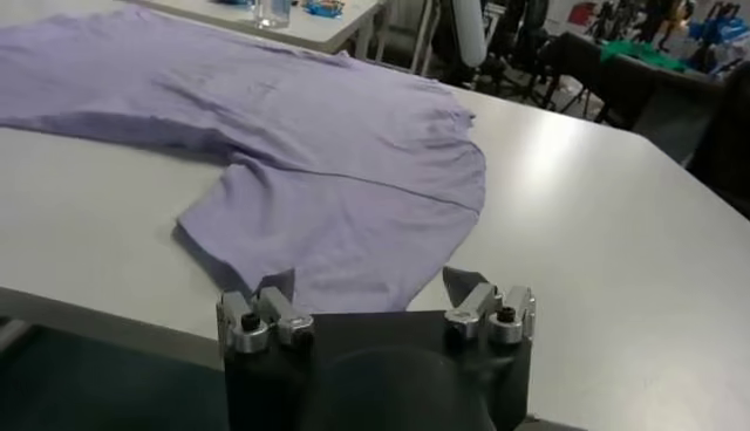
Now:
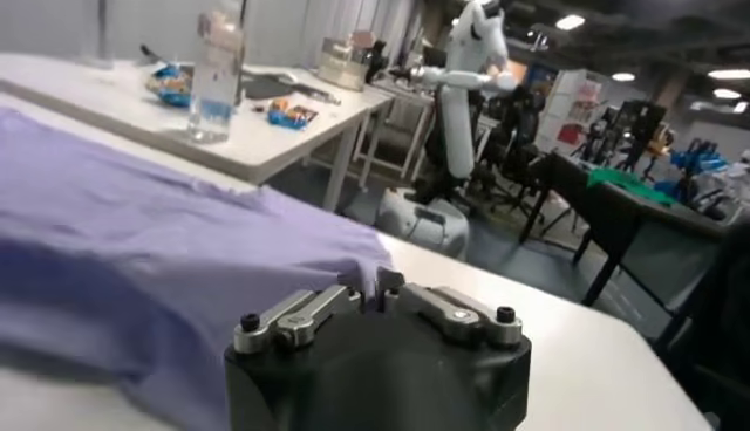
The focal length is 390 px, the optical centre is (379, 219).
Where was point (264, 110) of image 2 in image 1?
[298, 4]
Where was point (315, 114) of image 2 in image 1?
[343, 4]
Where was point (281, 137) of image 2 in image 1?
[326, 23]
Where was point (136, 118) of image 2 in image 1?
[212, 11]
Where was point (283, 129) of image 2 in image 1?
[322, 18]
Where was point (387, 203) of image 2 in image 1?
hidden
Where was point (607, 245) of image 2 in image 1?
[620, 117]
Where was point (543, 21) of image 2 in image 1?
out of view
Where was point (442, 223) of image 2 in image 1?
hidden
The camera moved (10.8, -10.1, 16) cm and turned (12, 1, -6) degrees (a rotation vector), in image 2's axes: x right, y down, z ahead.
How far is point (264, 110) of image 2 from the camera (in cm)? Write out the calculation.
Same point in image 1: (298, 4)
Lens distortion: small
Corrected for the turn = (298, 4) rotated by (-12, -1, 6) degrees = (315, 93)
Disparity in x = 315 - 264 = 51 px
Pixels from centre = 315 - 379 = -64 px
Depth = (focal length · move right - pixels from centre · move ahead) / disparity = (390 · 10.8 - (-64) · 16) / 51 = (4212 - (-1024)) / 51 = 5236 / 51 = 102.7 cm
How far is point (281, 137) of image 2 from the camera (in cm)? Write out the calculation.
Same point in image 1: (326, 23)
Lens distortion: small
Corrected for the turn = (326, 23) rotated by (-12, -1, 6) degrees = (339, 112)
Disparity in x = 339 - 281 = 58 px
Pixels from centre = 339 - 379 = -40 px
Depth = (focal length · move right - pixels from centre · move ahead) / disparity = (390 · 10.8 - (-40) · 16) / 58 = (4212 - (-640)) / 58 = 4852 / 58 = 83.7 cm
